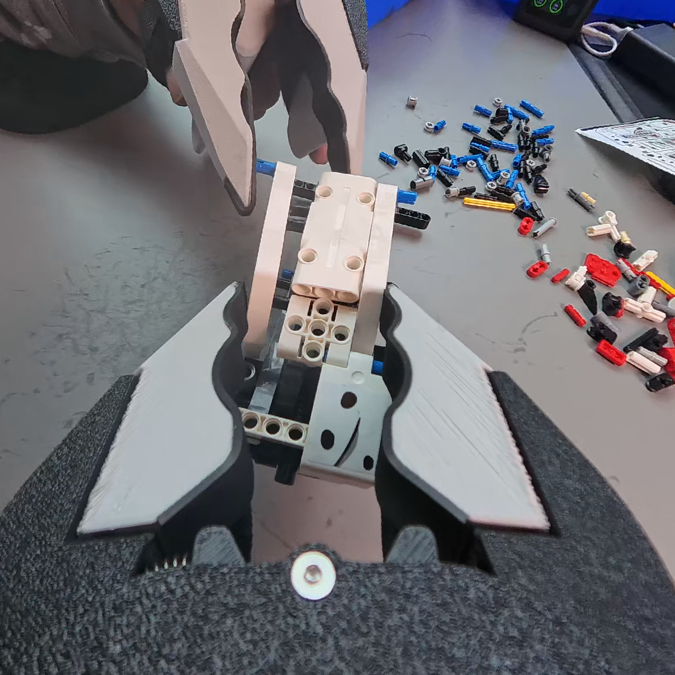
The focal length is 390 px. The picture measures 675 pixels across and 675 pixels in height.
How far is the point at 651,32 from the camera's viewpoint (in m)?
0.426

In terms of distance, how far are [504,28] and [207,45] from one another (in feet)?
1.479

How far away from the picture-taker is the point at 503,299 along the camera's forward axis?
256 mm

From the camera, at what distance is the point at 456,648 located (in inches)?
1.86

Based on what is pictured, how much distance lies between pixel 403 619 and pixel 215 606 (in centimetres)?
2.3

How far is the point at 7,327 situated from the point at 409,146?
298mm

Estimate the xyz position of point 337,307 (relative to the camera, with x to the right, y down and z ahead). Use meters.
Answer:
(0.000, -0.011, 0.135)

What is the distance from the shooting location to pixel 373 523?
0.596 ft

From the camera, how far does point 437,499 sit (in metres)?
0.067

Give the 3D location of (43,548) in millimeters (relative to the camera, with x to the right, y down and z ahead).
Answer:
(-44, 31, 57)

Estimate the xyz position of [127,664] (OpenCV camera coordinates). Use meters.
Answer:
(-0.024, 0.037, 0.044)

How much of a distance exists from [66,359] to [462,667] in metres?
0.209

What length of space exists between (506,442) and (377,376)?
0.176 feet

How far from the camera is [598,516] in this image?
6.6 centimetres

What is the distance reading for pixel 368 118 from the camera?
0.321m

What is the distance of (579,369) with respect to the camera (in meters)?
0.241

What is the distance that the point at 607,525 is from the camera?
6.5 centimetres

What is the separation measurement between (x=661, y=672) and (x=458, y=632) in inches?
0.98
